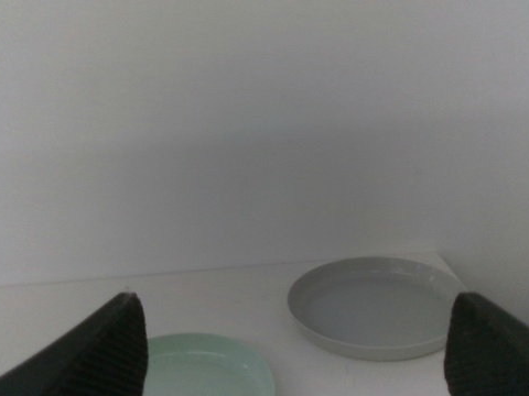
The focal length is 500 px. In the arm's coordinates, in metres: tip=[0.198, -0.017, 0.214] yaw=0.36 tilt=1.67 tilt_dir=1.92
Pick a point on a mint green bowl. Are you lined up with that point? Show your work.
Mint green bowl: at (206, 364)
Spot straight below the gripper: below the picture
Gap right in the picture ≈ -0.084 m
Gap up in the picture ≈ 0.304 m
Picture right, in the arm's axes = (cos(yaw), sin(yaw)) = (cos(0.36), sin(0.36)) = (0.936, 0.352)
Picture up, in the arm's axes = (-sin(yaw), cos(yaw)) = (-0.352, 0.936)
Move = gap right * picture right + gap up * picture up = -0.084 * (0.936, 0.352) + 0.304 * (-0.352, 0.936) = (-0.186, 0.255) m
Goal = tip + move = (0.198, -0.017) + (-0.186, 0.255) = (0.012, 0.238) m
Length of the move = sqrt((-0.186)^2 + 0.255^2) = 0.316 m
Lined up (within 0.02 m)? 0.316 >= 0.02, so no
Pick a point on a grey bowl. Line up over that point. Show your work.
Grey bowl: at (375, 306)
Spot straight below the gripper: below the picture
Gap right in the picture ≈ 0.090 m
Gap up in the picture ≈ 0.390 m
Picture right, in the arm's axes = (cos(yaw), sin(yaw)) = (cos(0.36), sin(0.36)) = (0.936, 0.352)
Picture up, in the arm's axes = (-sin(yaw), cos(yaw)) = (-0.352, 0.936)
Move = gap right * picture right + gap up * picture up = 0.090 * (0.936, 0.352) + 0.390 * (-0.352, 0.936) = (-0.053, 0.397) m
Goal = tip + move = (0.198, -0.017) + (-0.053, 0.397) = (0.145, 0.380) m
Length of the move = sqrt((-0.053)^2 + 0.397^2) = 0.401 m
Lined up already (within 0.02 m)? 0.401 >= 0.02, so no
